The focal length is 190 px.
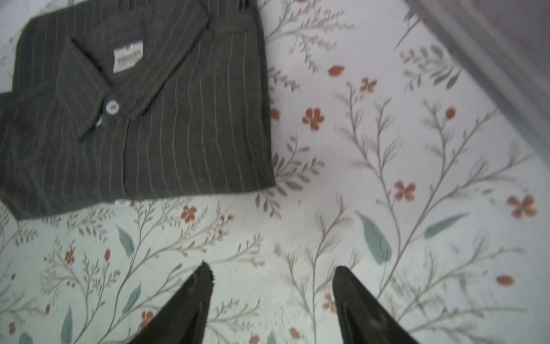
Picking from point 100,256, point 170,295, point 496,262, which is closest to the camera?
point 496,262

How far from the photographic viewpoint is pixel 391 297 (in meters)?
0.126

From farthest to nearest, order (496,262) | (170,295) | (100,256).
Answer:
(100,256) > (170,295) > (496,262)

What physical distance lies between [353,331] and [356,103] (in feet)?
0.429

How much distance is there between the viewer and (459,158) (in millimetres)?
126

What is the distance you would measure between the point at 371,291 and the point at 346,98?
12.9 centimetres

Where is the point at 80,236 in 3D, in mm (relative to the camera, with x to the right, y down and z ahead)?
(-192, 64, 192)

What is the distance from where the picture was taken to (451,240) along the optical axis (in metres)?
0.122

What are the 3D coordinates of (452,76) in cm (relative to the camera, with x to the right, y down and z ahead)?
(12.5, -5.9, 13.3)

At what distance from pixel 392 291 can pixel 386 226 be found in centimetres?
3.9

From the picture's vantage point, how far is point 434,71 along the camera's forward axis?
0.447ft

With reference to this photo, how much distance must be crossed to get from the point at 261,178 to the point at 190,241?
0.084 metres

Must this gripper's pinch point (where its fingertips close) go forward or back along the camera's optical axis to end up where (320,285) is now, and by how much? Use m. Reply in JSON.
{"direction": "forward", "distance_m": 0.041}

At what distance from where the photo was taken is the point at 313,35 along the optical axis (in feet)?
0.528

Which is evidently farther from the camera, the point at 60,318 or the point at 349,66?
the point at 60,318

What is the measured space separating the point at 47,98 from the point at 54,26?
0.084m

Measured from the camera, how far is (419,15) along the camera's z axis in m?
0.143

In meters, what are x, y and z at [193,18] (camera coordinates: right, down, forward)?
(-0.072, -0.126, 0.173)

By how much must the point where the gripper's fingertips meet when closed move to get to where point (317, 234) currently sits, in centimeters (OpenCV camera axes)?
(3.2, -0.5, 4.6)

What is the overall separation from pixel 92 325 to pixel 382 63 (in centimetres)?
32.4

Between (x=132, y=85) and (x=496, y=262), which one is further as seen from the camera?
(x=132, y=85)

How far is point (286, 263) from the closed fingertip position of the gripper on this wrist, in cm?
5.2

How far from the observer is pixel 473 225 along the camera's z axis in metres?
0.120

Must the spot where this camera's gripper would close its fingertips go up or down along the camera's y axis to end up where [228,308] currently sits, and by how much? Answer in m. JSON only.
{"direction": "down", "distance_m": 0.051}

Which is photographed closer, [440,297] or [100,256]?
[440,297]

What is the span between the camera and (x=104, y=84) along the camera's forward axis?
183 millimetres

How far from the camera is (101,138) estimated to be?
17.0 centimetres
